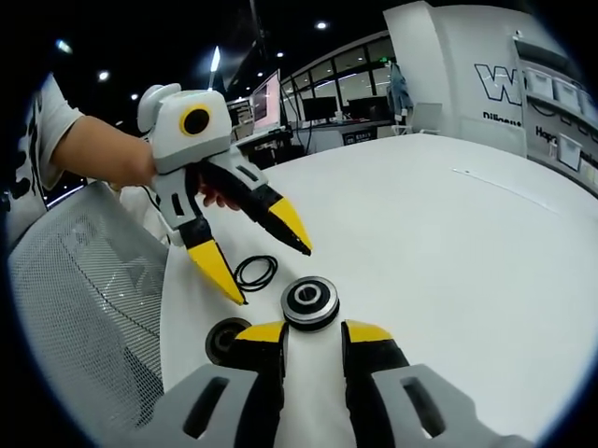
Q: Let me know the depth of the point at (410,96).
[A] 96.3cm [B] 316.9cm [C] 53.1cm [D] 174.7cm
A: [D]
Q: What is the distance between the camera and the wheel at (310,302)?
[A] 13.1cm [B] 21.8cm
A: [A]
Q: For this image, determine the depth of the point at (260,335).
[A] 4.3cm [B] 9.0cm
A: [B]
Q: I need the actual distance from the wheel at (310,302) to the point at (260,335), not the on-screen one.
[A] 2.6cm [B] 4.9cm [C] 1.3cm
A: [B]
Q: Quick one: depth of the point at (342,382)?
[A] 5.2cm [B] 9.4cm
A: [B]
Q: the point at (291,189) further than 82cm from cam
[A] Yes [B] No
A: [B]
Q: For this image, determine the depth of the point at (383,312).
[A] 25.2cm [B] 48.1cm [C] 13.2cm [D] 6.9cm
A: [C]
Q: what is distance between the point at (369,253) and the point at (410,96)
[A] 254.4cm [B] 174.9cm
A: [A]
